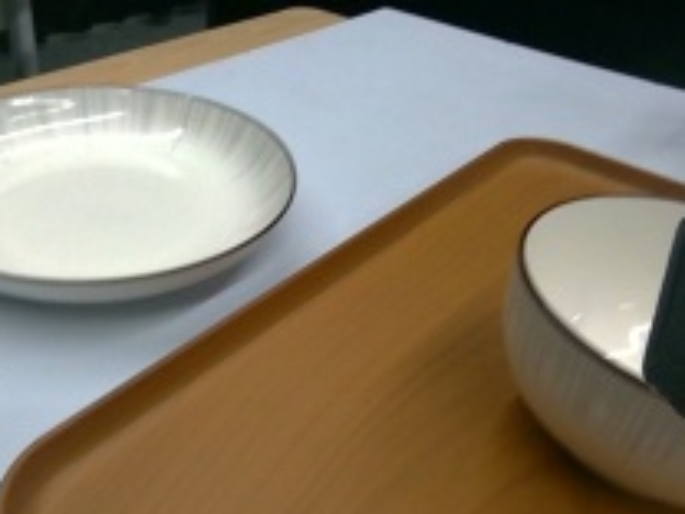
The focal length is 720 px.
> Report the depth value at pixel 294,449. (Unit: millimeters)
The camera is 233 mm from pixel 294,449.
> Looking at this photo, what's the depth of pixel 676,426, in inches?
7 in.
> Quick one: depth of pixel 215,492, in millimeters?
It's roughly 214 mm from the lens.
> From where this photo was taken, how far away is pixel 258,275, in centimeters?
Approximately 31 cm.
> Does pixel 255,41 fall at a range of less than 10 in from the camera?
no
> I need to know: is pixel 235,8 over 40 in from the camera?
yes
